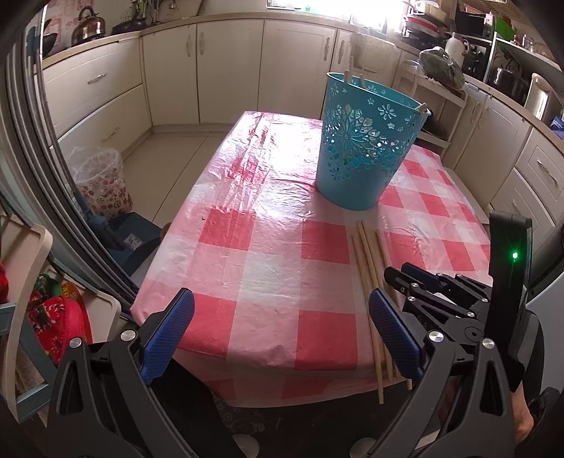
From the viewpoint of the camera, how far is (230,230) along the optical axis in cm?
23.4

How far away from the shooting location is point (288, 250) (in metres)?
0.226

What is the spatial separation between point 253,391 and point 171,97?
4.779 ft

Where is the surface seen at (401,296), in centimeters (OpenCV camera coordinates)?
(13.0, 7.2, 19.9)

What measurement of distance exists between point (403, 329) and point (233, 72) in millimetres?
1290

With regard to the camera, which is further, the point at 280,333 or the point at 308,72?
the point at 308,72

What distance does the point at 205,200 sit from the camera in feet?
0.845

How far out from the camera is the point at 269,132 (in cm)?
39.8

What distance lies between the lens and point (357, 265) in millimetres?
222

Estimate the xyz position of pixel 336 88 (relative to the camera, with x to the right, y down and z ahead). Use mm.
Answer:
(59, -147, 187)

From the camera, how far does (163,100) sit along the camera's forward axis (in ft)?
3.436

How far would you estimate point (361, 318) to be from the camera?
181mm

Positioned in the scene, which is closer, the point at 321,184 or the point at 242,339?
the point at 242,339

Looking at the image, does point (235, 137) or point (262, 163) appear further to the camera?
point (235, 137)

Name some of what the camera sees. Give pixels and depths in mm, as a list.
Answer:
- lined bin (102, 183): 581 mm
- teal cut-out basket (366, 140): 200 mm
- blue box (130, 243): 674 mm
- red-and-white checked table (268, 253): 221 mm

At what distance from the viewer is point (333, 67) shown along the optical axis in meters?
0.883

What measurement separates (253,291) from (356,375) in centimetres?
12.6

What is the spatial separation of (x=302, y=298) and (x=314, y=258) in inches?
1.88
